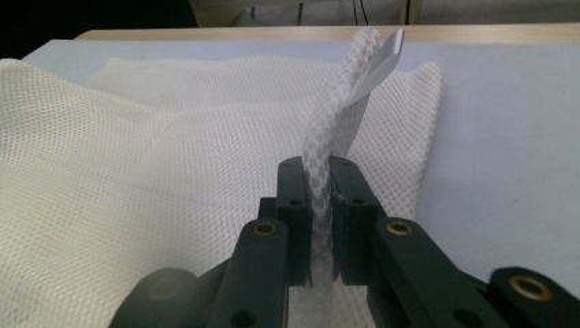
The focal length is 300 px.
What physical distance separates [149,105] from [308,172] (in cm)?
24.8

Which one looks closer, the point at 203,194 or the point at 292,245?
the point at 292,245

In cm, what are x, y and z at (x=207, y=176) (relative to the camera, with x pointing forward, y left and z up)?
(21.6, 6.0, -1.0)

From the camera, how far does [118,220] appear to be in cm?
20.8

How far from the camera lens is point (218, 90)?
0.28 m

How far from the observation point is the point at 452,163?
7.24 inches

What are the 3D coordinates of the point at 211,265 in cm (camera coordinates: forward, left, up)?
(17.1, 4.5, -5.9)

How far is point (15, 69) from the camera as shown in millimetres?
258

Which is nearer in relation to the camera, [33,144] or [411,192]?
[411,192]

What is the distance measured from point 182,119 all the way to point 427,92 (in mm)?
204

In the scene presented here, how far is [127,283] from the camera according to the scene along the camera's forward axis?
17.5cm

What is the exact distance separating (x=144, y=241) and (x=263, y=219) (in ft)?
0.50

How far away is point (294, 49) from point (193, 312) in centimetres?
29.6

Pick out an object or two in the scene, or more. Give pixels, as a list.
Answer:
- label [382,58]

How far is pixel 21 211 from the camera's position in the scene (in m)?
0.23

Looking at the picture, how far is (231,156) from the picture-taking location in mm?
224

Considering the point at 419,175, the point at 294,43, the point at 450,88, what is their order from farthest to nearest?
1. the point at 294,43
2. the point at 450,88
3. the point at 419,175

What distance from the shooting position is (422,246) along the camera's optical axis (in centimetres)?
6.2
